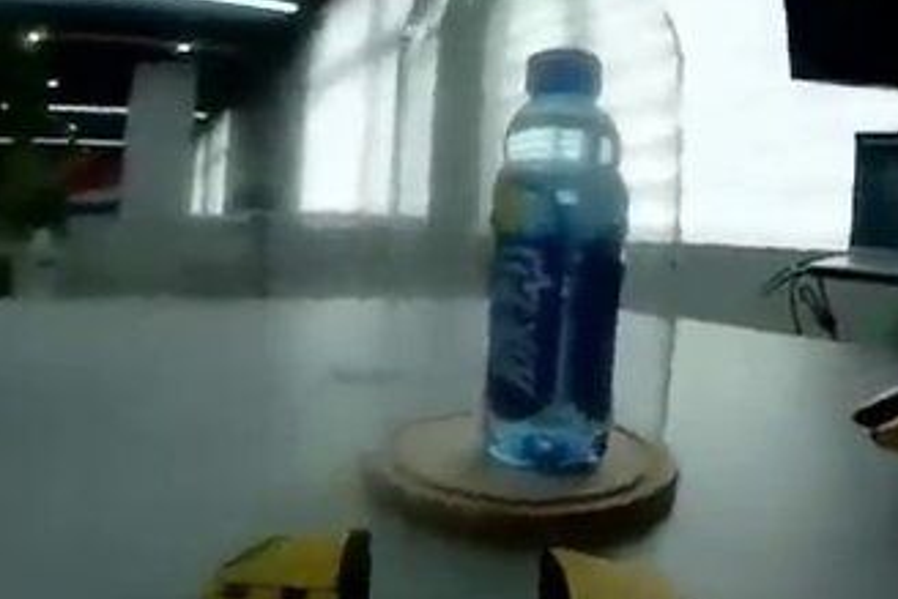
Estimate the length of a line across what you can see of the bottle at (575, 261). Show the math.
Real size ≈ 6.2 cm
Endpoints: (493, 258), (622, 263)
Size in pixels = √((622 - 493)² + (263 - 258)²) = 129 px
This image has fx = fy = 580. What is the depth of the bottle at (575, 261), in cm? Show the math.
Depth = focal length · real size / size in pixels = 580 · 6.2 / 129 = 27.9 cm
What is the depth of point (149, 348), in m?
0.568
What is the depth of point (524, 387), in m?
0.275
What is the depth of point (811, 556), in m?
0.202
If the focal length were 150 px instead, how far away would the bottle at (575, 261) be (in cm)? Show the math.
Depth = focal length · real size / size in pixels = 150 · 6.2 / 129 = 7.2 cm
